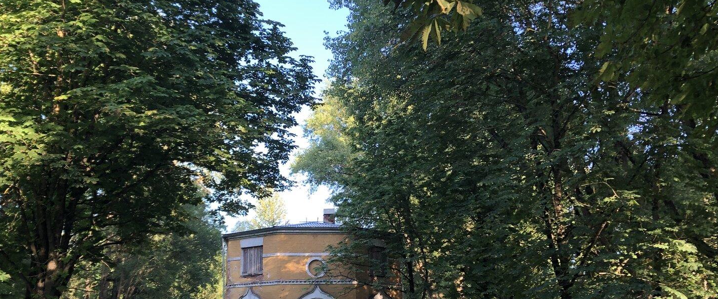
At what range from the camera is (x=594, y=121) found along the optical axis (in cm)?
1367

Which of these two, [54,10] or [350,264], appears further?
[350,264]

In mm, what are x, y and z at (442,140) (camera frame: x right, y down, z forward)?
(2617, -279, 18605)

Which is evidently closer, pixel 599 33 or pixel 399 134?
pixel 599 33

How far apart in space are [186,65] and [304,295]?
52.5 feet

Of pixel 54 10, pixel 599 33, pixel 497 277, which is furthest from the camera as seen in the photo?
pixel 497 277

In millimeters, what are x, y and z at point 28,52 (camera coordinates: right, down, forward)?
(-7523, -2222, 12882)

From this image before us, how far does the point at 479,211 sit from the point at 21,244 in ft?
45.0

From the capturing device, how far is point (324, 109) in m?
44.5

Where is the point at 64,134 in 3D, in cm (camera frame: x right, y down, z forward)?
(-661, -34, 1270)

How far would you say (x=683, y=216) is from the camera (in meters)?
16.1

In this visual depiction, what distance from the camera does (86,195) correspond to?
16.9 metres

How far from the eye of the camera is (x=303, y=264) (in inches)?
1112

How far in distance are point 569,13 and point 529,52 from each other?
357 inches

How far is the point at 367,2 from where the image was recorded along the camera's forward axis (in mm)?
23465

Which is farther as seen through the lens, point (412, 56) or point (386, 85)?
point (386, 85)

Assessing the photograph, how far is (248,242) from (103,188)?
47.7 feet

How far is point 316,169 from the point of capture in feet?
132

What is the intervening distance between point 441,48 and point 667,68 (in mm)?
9617

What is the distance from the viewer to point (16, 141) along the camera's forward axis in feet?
38.8

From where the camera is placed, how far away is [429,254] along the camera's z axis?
23.4 meters

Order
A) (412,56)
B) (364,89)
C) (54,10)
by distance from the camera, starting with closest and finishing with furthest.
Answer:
(54,10), (412,56), (364,89)

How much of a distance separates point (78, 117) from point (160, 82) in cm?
233
